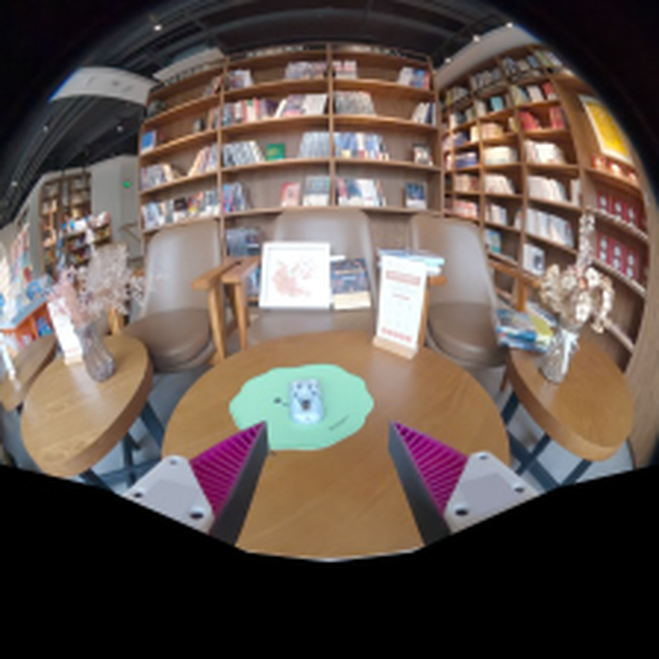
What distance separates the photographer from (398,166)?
5.616ft

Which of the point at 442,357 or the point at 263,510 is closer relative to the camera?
the point at 263,510

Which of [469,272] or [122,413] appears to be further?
[469,272]

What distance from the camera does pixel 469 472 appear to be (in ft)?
0.28

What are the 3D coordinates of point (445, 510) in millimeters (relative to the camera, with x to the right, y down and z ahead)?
(40, 63, 65)

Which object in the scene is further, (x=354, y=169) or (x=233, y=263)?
(x=354, y=169)

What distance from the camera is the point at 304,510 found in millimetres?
265

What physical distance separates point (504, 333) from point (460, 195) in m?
3.48

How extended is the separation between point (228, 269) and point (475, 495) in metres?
1.05

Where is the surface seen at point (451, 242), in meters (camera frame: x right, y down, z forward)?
(0.600, -0.422, 1.120)

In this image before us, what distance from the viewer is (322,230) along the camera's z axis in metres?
1.12

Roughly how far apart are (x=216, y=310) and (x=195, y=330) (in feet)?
0.40

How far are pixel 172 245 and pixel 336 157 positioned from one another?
132.5cm

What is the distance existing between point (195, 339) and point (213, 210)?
1.47 meters

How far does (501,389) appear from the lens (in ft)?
3.88

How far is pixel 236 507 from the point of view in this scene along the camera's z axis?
82 mm

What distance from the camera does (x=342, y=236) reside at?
1120mm

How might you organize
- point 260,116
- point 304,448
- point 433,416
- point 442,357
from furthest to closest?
1. point 260,116
2. point 442,357
3. point 433,416
4. point 304,448

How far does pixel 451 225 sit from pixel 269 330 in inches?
39.74

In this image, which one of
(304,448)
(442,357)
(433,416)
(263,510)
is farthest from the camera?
(442,357)

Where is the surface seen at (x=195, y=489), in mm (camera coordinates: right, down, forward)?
(-52, 62, 74)

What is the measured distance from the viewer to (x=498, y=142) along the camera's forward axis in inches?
69.67

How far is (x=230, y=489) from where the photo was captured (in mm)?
82
